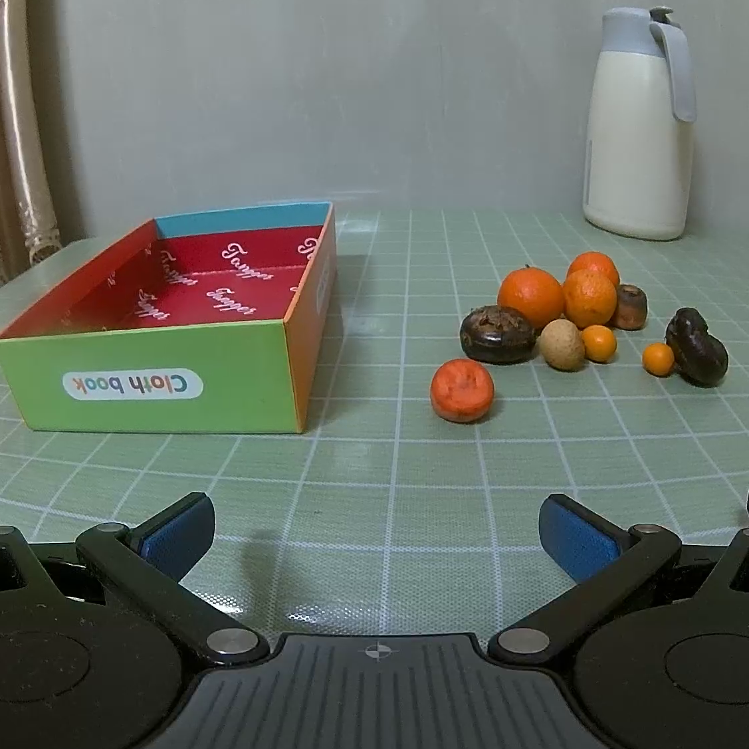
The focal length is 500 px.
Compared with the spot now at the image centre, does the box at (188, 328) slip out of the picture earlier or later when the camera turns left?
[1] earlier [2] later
[2] later

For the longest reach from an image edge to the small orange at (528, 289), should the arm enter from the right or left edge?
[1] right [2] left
[2] left

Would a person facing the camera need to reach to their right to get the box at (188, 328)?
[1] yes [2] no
[1] yes

